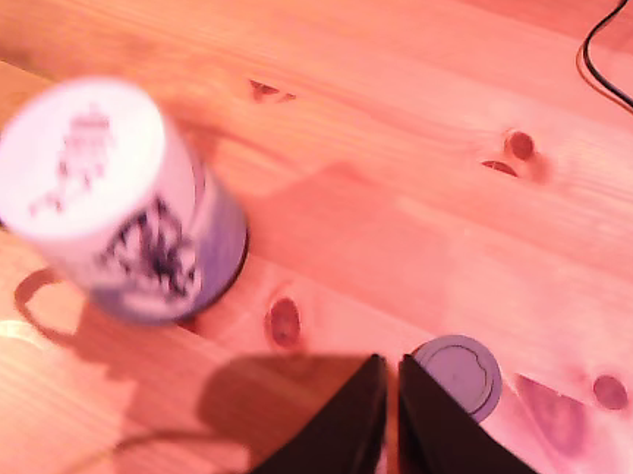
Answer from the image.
Is it point (517, 467) or point (137, 420) that's closer to the camera? point (517, 467)
Is it point (63, 155) or point (397, 132) that's closer to the camera? point (63, 155)
How distant is point (137, 420) from point (340, 147)? No need to be exact. approx. 17 cm
Straight-line distance, point (397, 132) to point (358, 54)? No need to be exact. approx. 6 cm
